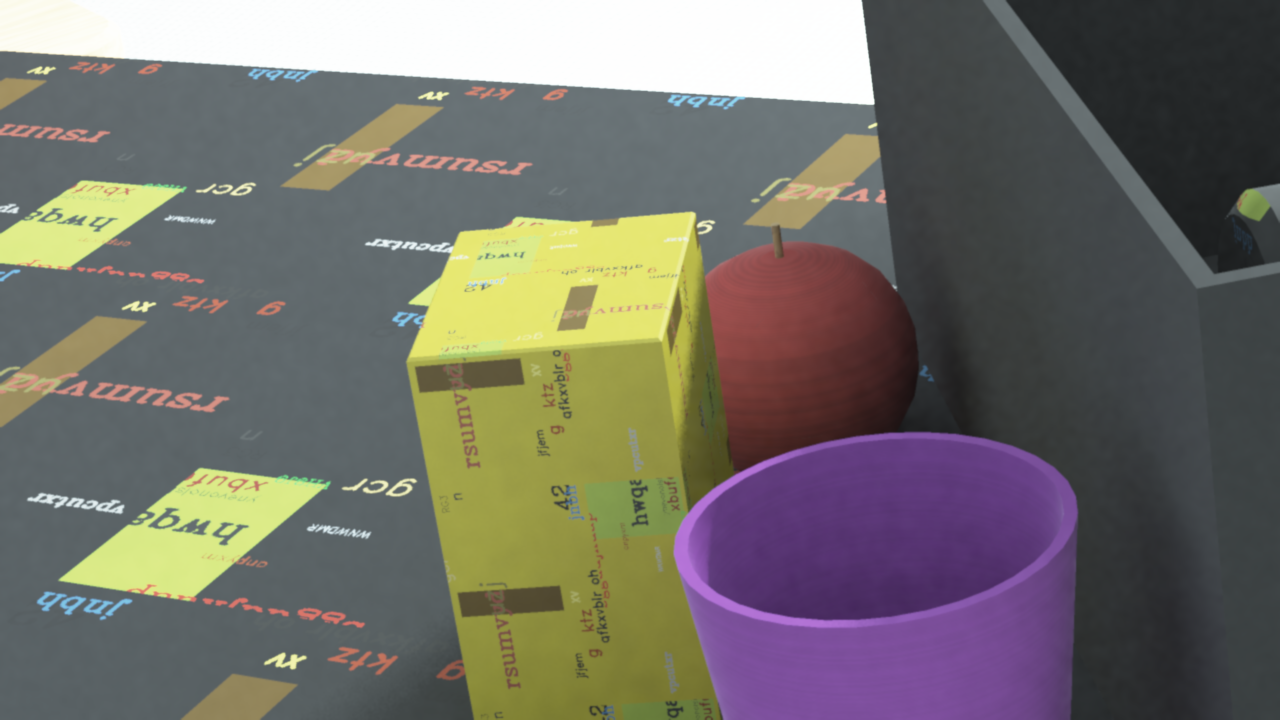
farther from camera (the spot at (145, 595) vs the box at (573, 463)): the spot at (145, 595)
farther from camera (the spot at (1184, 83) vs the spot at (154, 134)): the spot at (154, 134)
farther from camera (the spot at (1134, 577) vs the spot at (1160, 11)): the spot at (1160, 11)
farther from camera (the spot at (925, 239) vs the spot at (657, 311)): the spot at (925, 239)
